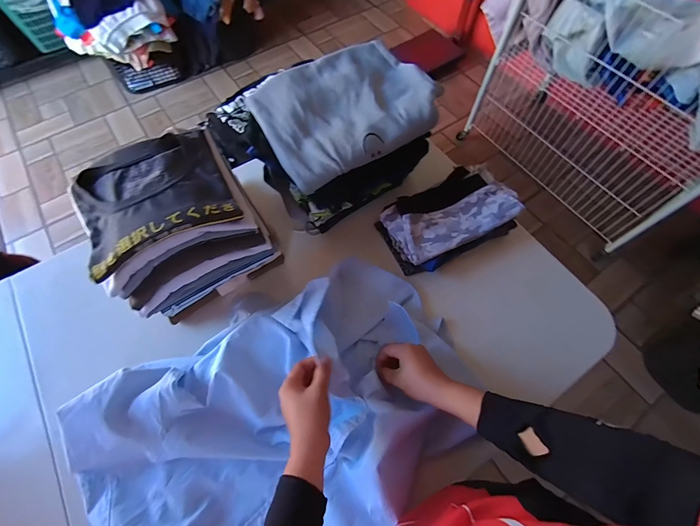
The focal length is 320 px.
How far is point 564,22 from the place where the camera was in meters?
1.106

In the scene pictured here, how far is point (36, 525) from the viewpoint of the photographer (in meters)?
0.518

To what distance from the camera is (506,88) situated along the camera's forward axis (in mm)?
1413

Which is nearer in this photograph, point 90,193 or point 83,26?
point 90,193

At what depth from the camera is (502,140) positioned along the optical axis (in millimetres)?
1642

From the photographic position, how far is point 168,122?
70.00 inches

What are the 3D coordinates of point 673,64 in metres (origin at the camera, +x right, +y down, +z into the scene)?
(1.036, -0.636, 1.036)

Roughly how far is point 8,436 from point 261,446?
46.7cm

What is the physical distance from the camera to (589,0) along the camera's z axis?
106.0 centimetres

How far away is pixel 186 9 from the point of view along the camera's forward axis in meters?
1.663

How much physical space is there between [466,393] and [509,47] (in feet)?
4.786

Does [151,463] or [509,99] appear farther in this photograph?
[509,99]

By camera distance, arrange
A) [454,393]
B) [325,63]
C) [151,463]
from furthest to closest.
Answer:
[325,63] → [151,463] → [454,393]

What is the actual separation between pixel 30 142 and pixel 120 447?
218.4 centimetres

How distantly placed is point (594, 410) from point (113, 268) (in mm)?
1390

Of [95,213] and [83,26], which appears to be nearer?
[95,213]

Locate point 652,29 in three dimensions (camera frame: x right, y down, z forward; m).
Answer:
(0.938, -0.723, 1.004)

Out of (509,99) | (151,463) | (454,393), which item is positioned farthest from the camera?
(509,99)

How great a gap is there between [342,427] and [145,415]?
0.276 m

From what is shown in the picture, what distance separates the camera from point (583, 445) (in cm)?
31.8

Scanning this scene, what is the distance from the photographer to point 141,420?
1.464 feet

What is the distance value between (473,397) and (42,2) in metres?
2.861

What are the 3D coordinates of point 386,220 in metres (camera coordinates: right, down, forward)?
(0.070, -0.083, 0.623)
